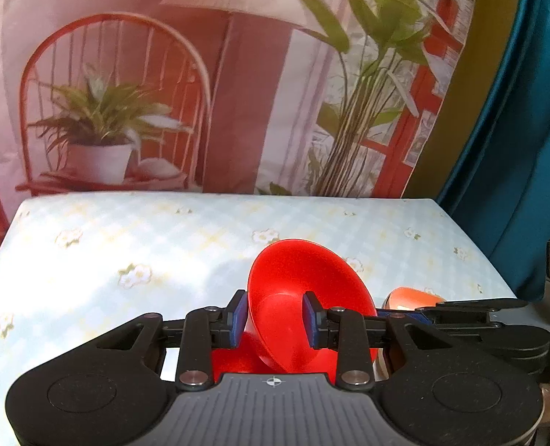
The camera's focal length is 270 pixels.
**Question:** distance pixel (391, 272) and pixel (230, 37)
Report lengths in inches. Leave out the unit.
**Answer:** 17.9

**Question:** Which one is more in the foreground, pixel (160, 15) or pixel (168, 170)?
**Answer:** pixel (160, 15)

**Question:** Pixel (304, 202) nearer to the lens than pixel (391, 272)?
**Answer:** no

